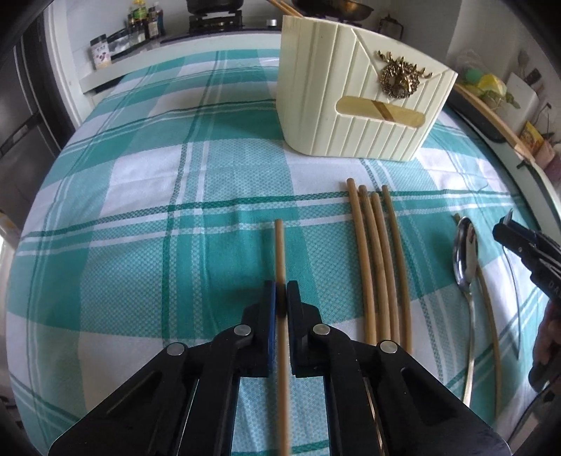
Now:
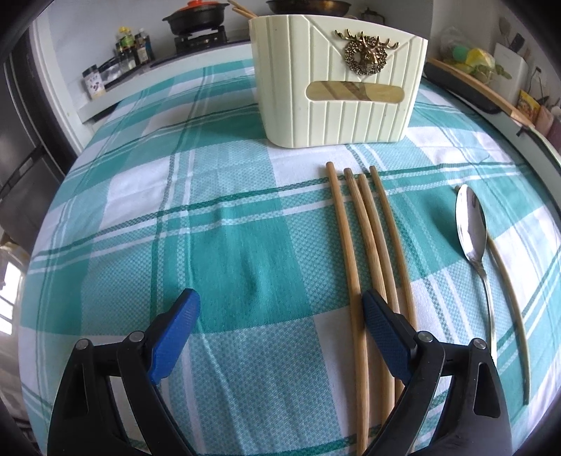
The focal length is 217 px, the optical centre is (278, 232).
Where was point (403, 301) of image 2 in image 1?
[402, 318]
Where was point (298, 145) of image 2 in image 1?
[316, 153]
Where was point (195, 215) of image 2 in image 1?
[210, 215]
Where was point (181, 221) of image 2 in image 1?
[195, 220]
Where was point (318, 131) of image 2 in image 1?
[339, 142]
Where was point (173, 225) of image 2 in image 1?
[186, 223]
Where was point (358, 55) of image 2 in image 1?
[393, 78]
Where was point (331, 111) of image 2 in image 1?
[355, 126]
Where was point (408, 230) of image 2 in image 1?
[411, 252]
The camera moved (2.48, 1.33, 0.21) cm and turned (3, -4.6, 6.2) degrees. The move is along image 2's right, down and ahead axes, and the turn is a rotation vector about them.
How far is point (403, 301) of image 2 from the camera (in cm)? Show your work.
Match in image 1: (402, 318)
Lens distortion: too large to triangulate
Estimated depth ≈ 10.9 cm
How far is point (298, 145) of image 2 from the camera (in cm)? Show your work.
Match in image 1: (316, 153)
Lens distortion: small
Corrected for the turn = (316, 153) rotated by (-3, 4.6, -6.2) degrees = (325, 160)
Parallax in x = 325 - 298 = 27 px
Pixels from centre = 325 - 278 = 47 px
Depth = (focal length × move right - pixels from centre × move ahead) / parallax = (217 × 2.48 - 47 × 0.21) / 27 = (538.16 - 9.87) / 27 = 528.29 / 27 = 19.6 cm
